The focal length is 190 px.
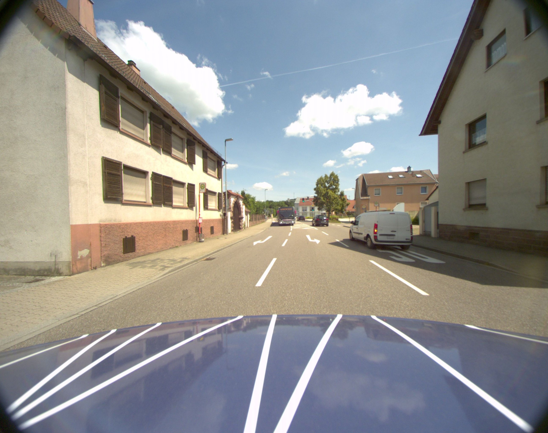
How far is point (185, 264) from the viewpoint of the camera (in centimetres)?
726

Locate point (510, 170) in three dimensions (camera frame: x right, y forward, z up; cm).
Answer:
(924, 756, 188)

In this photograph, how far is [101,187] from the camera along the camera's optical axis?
621cm

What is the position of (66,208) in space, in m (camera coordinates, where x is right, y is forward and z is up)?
(-5.75, 5.30, 0.28)

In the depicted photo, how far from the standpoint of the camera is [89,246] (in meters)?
5.84

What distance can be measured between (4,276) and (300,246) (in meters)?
10.3

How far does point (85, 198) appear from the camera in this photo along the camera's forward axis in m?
5.76

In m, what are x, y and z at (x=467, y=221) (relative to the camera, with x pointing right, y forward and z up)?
(9.69, 9.67, -0.16)

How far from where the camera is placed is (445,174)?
439 inches

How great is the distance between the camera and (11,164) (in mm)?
5356

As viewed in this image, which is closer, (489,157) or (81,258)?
(81,258)

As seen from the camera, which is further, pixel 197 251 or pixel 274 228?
pixel 274 228

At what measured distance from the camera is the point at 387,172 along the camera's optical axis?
37.8 meters

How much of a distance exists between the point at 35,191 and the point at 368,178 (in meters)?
40.5

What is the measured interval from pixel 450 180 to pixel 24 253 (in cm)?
1800

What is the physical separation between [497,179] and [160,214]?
14803 mm

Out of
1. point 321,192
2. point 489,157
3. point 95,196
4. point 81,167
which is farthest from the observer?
point 321,192

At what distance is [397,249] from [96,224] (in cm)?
1066

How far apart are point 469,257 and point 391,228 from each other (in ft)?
9.45

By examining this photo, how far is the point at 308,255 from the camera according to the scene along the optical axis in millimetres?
8014

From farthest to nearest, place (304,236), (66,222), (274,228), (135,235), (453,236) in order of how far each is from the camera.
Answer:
1. (274,228)
2. (304,236)
3. (453,236)
4. (135,235)
5. (66,222)

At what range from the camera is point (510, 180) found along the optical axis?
24.7 ft
